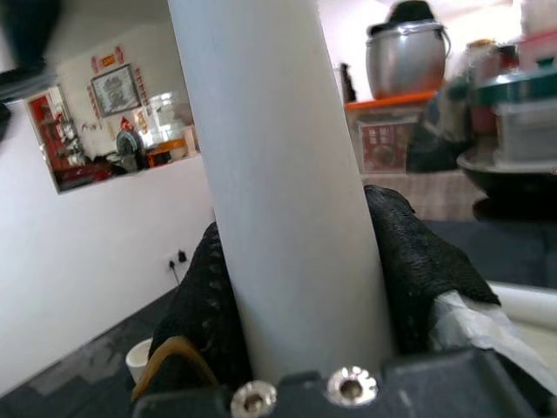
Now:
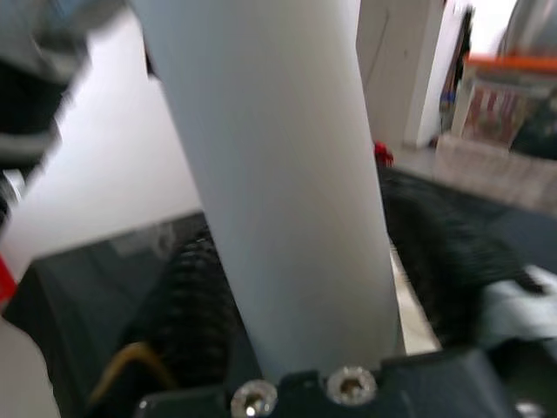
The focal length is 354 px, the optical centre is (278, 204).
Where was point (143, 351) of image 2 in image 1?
on the gripper
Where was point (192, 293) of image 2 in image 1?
moved
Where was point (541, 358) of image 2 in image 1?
on the gripper
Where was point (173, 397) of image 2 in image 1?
on the gripper
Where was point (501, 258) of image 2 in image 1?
on the gripper
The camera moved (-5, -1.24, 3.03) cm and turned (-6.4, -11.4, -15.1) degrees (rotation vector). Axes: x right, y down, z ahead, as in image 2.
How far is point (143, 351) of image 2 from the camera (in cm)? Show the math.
Same point in image 1: it moves with the camera, so can't triangulate
Depth ≈ 7.4 cm
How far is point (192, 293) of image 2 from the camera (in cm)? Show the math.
Same point in image 1: it moved, so can't triangulate
Depth ≈ 7.7 cm
